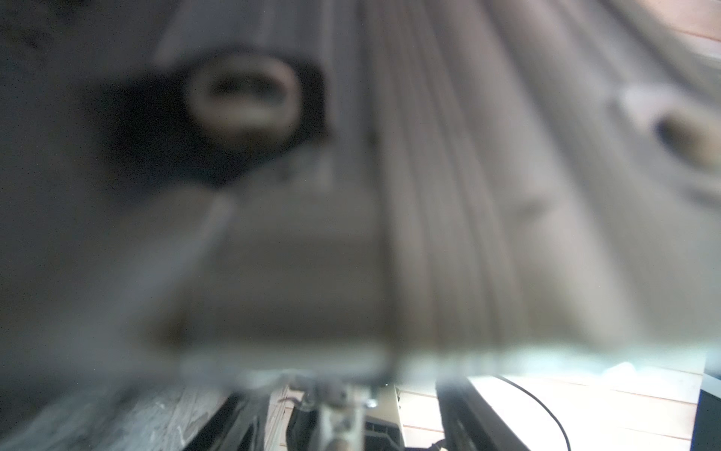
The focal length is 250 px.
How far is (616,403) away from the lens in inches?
22.19

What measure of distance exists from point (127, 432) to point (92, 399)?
0.023 metres

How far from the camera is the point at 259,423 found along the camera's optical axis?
0.077 metres

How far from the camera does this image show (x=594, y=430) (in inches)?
22.09

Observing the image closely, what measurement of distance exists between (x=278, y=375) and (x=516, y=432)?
0.705 meters

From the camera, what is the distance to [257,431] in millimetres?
75

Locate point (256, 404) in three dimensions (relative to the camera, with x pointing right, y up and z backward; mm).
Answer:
(-29, -48, -75)

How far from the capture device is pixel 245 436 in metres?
0.068

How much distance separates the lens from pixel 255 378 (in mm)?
97

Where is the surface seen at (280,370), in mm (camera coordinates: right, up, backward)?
(-23, -41, -79)

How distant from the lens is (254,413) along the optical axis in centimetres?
7.3

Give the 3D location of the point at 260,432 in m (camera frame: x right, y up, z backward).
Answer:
(-0.029, -0.059, -0.079)

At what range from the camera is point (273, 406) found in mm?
196

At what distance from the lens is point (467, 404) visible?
0.240ft
